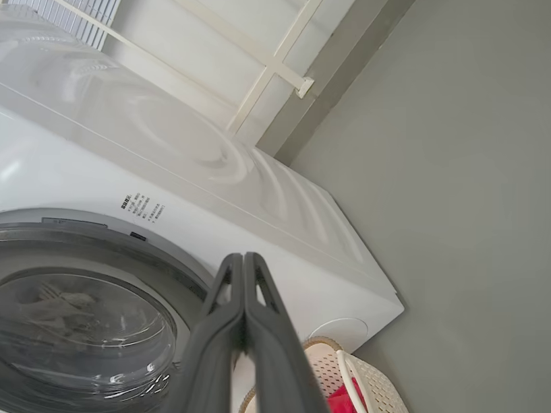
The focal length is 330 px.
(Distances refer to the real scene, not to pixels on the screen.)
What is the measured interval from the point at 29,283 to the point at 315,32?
1.38 metres

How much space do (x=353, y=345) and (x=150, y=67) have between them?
126.7cm

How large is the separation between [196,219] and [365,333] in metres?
0.38

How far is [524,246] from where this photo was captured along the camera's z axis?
0.53 meters

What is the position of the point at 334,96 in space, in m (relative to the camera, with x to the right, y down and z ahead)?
(0.207, -0.394, 1.269)

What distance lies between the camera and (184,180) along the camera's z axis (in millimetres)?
463

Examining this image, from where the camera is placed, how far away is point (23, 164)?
358mm

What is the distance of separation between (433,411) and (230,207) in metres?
0.44

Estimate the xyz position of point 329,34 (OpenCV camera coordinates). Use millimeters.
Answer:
(211, -696, 1440)

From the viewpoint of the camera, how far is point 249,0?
4.336ft

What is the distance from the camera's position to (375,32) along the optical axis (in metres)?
1.20

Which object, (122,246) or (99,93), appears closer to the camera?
(122,246)

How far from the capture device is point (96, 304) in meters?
0.49

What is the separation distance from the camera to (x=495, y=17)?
829 mm

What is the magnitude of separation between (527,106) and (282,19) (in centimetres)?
100.2

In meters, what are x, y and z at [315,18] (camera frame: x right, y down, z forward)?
(0.150, -0.743, 1.400)

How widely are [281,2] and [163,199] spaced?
122.1cm

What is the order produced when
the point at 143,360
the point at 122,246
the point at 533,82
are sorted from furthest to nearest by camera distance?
the point at 533,82
the point at 143,360
the point at 122,246

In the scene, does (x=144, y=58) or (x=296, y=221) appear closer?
(x=296, y=221)

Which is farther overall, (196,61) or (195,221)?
(196,61)

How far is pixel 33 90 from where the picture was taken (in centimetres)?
39.9

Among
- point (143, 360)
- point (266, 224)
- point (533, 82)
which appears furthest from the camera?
point (533, 82)

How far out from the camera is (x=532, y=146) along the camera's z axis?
605mm
